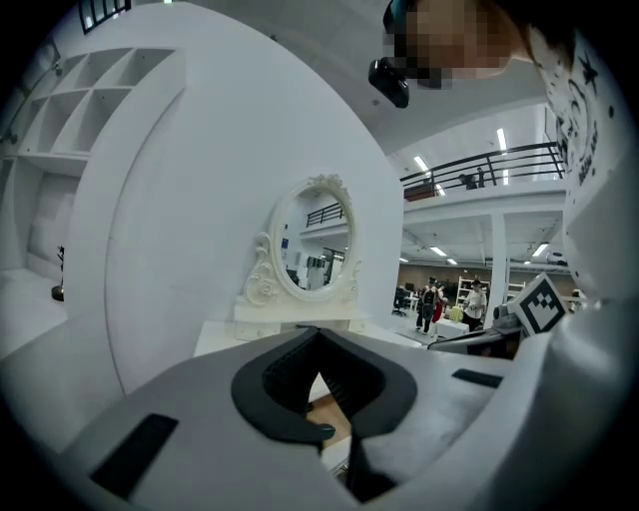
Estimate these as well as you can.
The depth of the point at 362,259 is 39 inches.
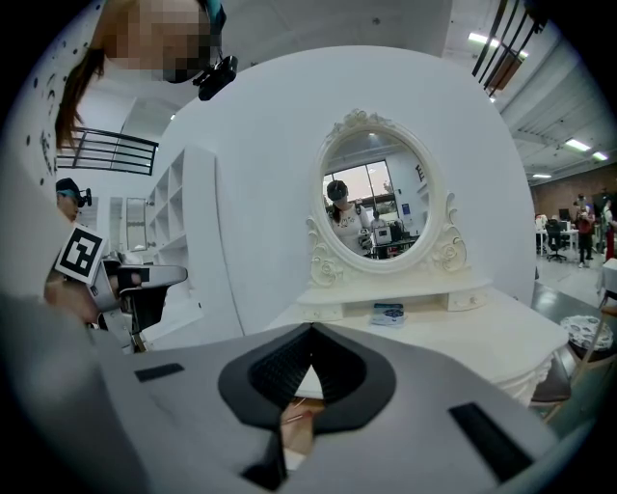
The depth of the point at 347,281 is 24 inches.
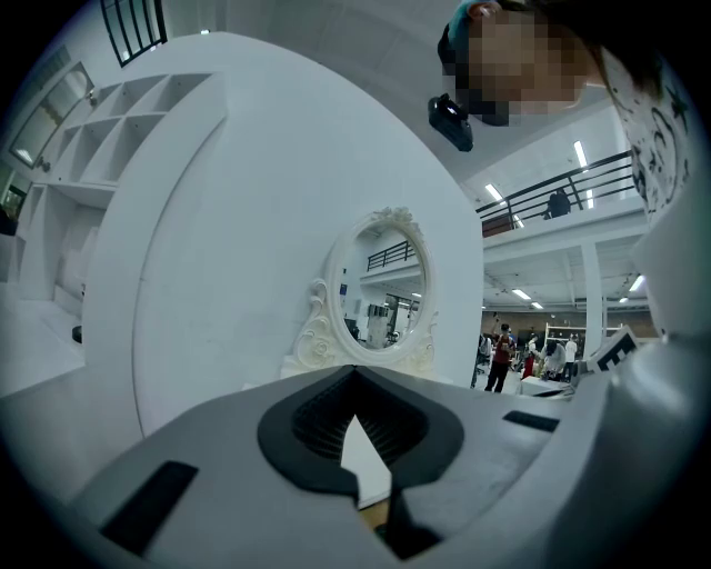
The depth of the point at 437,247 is 35 inches.
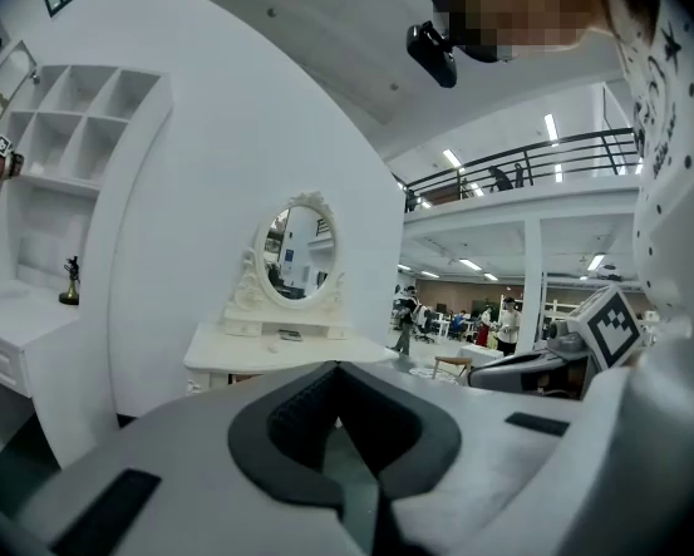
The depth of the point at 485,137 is 137 inches.
